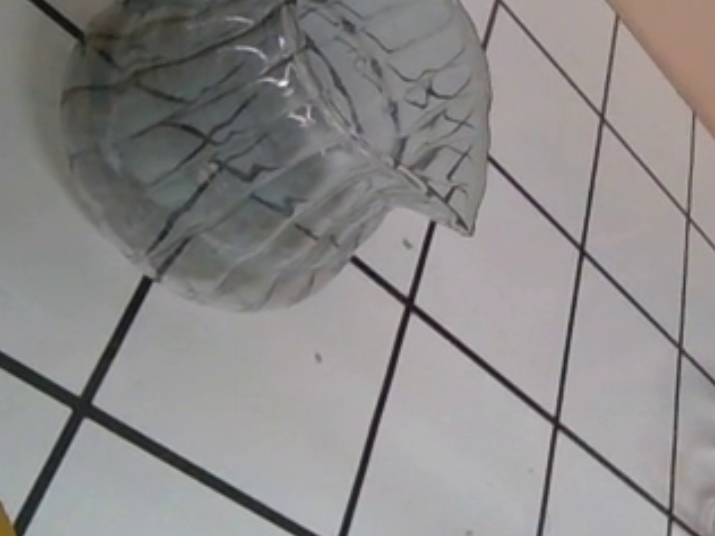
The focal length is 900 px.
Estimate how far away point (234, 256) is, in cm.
25.3
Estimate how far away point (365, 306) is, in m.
0.336
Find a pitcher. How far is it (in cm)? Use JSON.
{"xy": [261, 105], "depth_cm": 22.4}
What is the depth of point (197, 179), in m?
0.238
